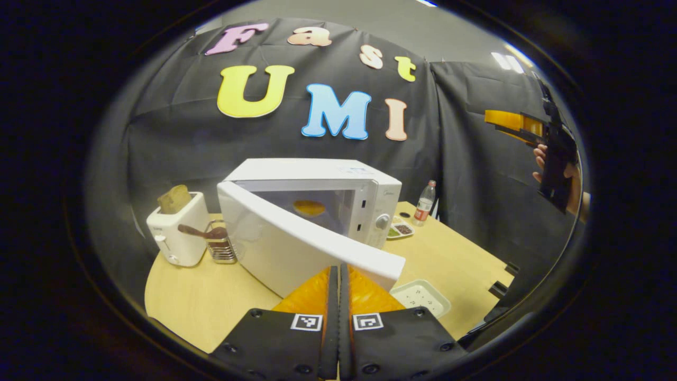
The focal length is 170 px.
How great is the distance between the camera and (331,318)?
0.215 ft

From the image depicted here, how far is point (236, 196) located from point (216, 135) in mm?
548

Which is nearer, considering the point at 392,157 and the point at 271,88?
the point at 271,88

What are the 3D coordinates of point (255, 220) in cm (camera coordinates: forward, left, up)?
(21.7, 11.8, -4.4)

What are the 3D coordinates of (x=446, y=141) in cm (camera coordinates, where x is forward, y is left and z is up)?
(96.3, -75.6, 41.8)

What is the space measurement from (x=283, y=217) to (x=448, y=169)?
1.15 meters

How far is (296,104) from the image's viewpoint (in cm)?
68.2

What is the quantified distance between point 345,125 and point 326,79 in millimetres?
313

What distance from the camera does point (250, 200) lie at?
9.27 inches

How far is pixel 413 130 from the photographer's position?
1.01 m

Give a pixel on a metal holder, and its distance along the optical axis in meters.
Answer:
(221, 248), 0.359 meters

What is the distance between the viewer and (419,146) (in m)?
1.04

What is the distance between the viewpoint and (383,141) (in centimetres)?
95.5

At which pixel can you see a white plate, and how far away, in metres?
[420, 297], 0.328 metres

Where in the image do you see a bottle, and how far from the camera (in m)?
(425, 204), 0.682 m

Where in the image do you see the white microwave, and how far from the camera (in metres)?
(339, 182), 0.406 metres

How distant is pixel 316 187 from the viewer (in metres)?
0.39

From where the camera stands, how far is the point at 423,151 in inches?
41.73

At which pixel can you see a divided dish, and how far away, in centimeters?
[399, 229], 67.1 centimeters

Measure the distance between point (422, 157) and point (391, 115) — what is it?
1.312ft

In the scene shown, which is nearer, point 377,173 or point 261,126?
point 377,173

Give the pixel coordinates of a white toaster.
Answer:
[177,232]

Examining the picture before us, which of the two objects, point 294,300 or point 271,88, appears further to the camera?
point 271,88
